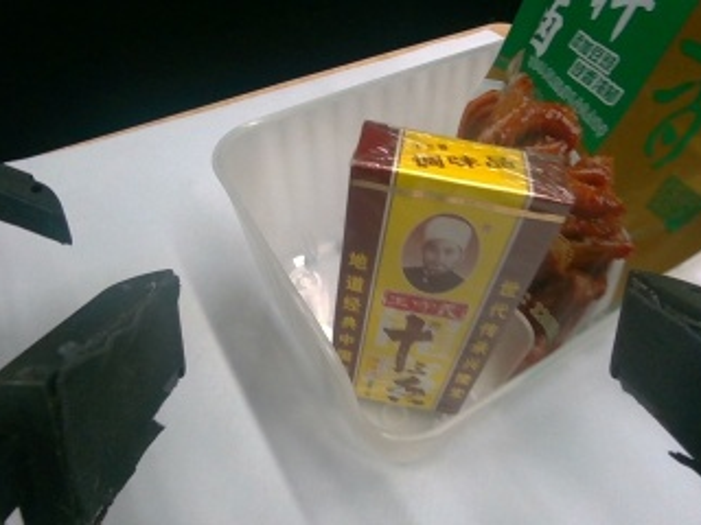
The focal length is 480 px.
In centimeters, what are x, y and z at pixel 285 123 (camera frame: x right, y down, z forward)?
(-2.9, -6.4, 21.8)

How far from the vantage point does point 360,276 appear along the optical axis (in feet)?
0.50

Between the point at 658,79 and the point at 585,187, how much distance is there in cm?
3.9

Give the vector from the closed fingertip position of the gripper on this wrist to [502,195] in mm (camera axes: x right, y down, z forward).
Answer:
(29, -24, 10)

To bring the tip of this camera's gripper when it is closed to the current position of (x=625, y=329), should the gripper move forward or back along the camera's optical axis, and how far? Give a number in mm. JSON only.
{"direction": "back", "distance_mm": 26}

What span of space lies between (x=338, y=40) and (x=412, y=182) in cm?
88.4

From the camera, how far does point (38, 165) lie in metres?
0.34

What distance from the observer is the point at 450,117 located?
0.27 meters

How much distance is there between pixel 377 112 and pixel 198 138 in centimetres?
18.0

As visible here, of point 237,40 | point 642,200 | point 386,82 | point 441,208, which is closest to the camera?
point 441,208

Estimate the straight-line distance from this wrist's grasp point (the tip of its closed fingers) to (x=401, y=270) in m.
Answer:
0.04

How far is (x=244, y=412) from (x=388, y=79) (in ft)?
0.57

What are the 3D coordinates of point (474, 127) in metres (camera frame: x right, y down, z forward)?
(0.067, -0.073, 0.258)

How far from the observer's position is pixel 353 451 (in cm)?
20.8

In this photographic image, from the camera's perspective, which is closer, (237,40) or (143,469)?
(143,469)

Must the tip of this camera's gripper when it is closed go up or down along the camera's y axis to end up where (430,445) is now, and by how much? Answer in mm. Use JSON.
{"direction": "down", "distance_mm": 63}

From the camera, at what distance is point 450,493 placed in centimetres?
19.6

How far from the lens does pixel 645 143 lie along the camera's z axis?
0.15 metres

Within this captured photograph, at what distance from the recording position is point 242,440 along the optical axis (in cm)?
21.3

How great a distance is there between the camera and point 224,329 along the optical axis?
25.0 centimetres

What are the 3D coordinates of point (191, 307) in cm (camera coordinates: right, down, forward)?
(-8.6, 2.4, 26.0)

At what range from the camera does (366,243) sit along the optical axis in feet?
0.47

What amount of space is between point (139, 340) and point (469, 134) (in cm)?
22.8

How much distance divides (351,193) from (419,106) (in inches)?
5.63

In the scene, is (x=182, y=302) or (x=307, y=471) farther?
(x=182, y=302)

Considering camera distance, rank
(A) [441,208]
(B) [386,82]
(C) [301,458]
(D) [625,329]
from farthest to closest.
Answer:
(B) [386,82]
(C) [301,458]
(A) [441,208]
(D) [625,329]

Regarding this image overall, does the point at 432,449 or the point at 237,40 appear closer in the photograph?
the point at 432,449
